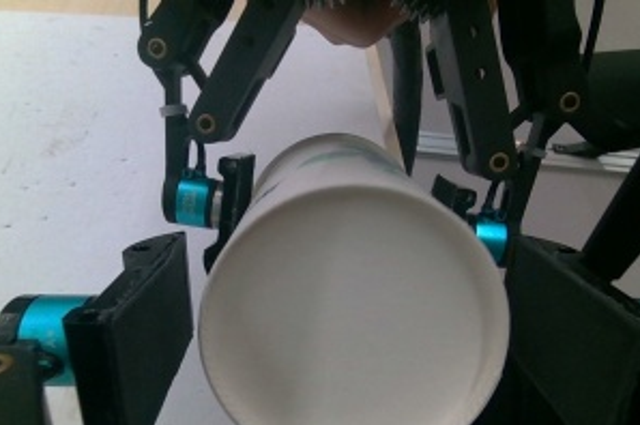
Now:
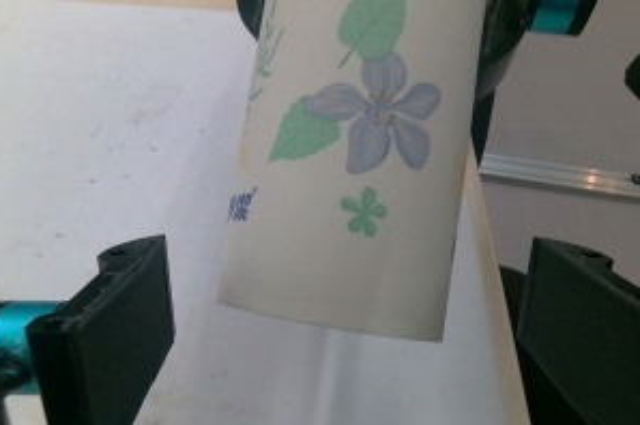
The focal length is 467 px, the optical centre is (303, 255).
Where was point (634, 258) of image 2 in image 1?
[558, 227]
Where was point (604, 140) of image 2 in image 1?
hidden
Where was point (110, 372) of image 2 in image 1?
on the gripper
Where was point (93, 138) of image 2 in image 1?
[4, 175]
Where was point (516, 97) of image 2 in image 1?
hidden
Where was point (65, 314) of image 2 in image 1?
on the gripper
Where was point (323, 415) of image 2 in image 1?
out of view
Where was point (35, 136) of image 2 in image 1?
out of view
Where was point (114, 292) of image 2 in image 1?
on the gripper
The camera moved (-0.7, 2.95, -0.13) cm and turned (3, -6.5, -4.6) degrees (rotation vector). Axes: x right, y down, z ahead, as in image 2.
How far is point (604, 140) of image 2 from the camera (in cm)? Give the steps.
In image 1: hidden, so can't triangulate
Depth ≈ 117.8 cm
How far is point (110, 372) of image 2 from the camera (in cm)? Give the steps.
In image 1: it moves with the camera, so can't triangulate
Depth ≈ 8.0 cm
